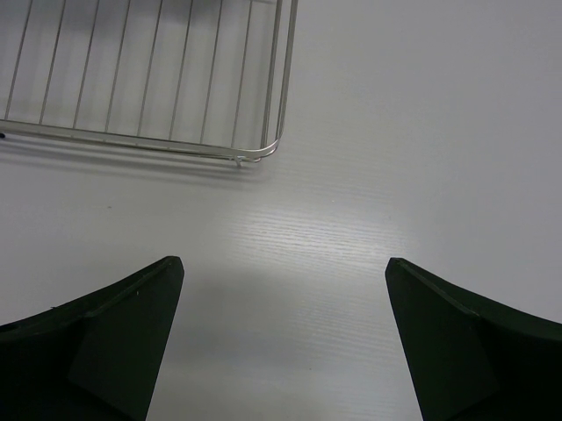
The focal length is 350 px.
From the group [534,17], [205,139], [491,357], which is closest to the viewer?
[491,357]

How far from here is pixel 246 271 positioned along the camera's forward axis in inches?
13.36

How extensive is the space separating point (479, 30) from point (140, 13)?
383mm

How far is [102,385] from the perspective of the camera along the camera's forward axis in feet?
0.281

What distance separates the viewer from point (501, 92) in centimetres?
39.2

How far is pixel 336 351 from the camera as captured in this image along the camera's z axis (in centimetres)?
33.7

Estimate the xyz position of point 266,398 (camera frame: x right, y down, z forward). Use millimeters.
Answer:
(-20, 175, 325)

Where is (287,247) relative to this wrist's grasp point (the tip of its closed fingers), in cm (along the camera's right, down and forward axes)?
(0.3, 1.1, 19.7)

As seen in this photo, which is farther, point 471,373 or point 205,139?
point 205,139

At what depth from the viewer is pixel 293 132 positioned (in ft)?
1.188

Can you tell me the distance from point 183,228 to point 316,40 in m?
0.248

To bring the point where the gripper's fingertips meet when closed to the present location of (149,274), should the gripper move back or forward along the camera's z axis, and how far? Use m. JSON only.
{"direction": "back", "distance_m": 0.030}

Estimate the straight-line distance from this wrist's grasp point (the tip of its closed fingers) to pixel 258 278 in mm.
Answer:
197

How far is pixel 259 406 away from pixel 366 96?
33.4cm

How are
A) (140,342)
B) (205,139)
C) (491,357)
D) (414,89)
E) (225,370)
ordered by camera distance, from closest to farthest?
(491,357)
(140,342)
(225,370)
(205,139)
(414,89)

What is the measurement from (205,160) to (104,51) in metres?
0.157

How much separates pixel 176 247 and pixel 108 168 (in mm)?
104

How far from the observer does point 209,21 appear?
0.370 metres

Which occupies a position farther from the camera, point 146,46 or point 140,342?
point 146,46

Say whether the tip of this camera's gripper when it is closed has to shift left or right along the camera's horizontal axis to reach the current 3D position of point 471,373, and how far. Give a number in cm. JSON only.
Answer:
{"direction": "right", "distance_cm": 4.7}

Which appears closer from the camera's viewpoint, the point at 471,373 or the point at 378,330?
the point at 471,373

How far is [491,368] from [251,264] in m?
0.279

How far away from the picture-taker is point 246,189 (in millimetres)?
350

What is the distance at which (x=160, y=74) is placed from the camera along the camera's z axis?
0.357 m

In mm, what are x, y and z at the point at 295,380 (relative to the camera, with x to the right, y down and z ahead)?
(8, 159, 330)

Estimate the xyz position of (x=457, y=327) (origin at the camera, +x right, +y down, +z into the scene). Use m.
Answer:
(0.043, 0.029, 0.088)

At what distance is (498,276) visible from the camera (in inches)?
14.27
